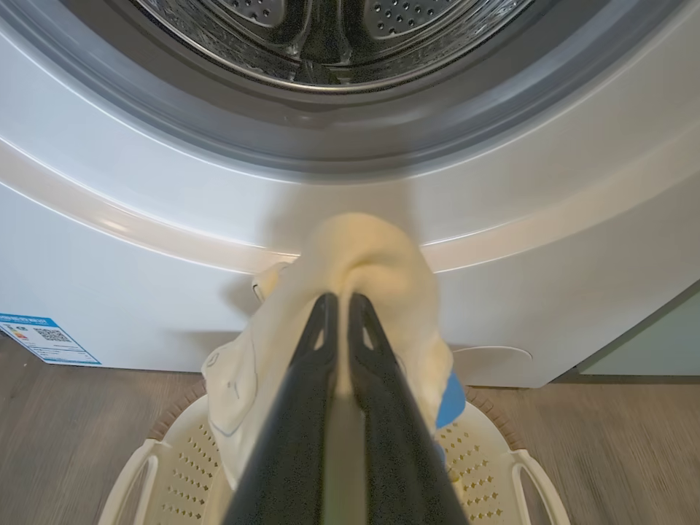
Is the camera closer to the white washing machine at (x=100, y=219) than to the garment at (x=362, y=248)? Return JSON.

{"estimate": false}

What's the camera depth reading for the blue label at (x=42, y=337), in centimetres? No need to be exact. Return JSON.

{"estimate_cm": 34}

distance from camera to pixel (x=289, y=256), in centimetres? No need to be exact. Return JSON.

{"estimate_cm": 26}

